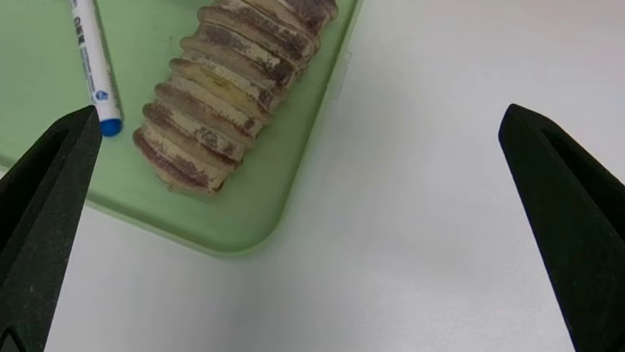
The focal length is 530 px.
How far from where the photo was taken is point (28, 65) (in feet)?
1.069

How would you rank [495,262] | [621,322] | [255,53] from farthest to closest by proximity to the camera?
[495,262]
[255,53]
[621,322]

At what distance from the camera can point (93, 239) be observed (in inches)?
12.26

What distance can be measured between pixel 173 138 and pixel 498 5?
0.205 metres

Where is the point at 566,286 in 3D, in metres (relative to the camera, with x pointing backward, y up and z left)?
(-0.098, -0.019, -0.044)

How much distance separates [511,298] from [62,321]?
0.257 metres

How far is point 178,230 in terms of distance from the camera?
30.8cm

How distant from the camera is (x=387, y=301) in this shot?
29.9cm

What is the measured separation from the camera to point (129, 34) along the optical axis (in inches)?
12.78

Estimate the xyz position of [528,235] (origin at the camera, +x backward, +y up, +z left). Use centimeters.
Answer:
(-30.0, -3.2, -11.5)

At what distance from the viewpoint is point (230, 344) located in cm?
30.0

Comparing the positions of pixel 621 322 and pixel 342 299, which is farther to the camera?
pixel 342 299

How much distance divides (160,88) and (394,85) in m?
0.136

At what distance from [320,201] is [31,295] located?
0.770 ft

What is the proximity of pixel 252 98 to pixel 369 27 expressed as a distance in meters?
0.092

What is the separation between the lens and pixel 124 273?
30.8 centimetres

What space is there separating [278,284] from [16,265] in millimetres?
237

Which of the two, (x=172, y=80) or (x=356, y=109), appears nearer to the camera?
(x=172, y=80)

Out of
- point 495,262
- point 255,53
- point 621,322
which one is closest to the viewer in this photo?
point 621,322

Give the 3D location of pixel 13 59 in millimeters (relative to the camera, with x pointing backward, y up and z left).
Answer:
(-327, 78, 201)

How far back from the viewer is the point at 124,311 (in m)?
0.305

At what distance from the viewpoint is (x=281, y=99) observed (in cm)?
29.7
